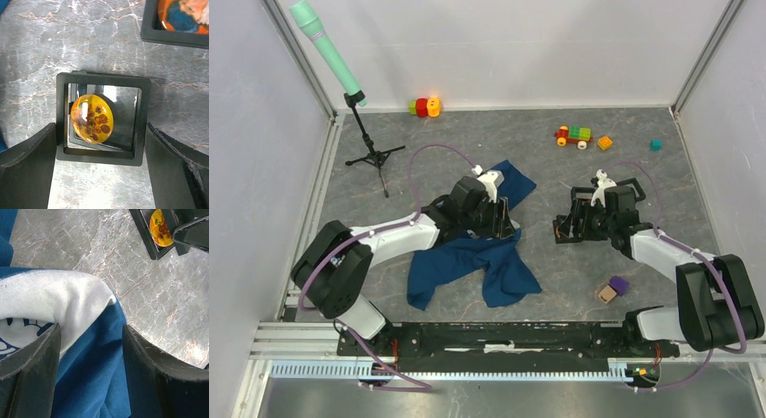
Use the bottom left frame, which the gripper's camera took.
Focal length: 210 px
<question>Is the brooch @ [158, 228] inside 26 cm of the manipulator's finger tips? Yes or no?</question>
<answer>yes</answer>
